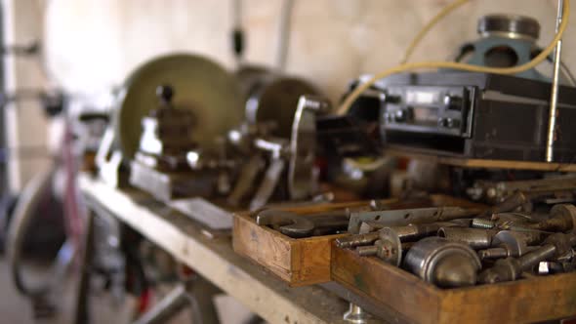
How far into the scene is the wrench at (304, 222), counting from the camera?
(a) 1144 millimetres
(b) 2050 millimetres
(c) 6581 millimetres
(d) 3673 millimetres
(a)
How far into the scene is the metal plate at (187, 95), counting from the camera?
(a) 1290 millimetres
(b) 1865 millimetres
(b)
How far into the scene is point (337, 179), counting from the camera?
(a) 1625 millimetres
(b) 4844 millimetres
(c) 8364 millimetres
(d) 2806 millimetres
(a)
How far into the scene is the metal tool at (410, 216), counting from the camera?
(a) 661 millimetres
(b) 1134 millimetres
(b)
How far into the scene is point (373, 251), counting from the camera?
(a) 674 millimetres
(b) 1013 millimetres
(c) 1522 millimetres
(b)
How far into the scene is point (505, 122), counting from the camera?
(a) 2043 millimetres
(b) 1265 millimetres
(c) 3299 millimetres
(b)
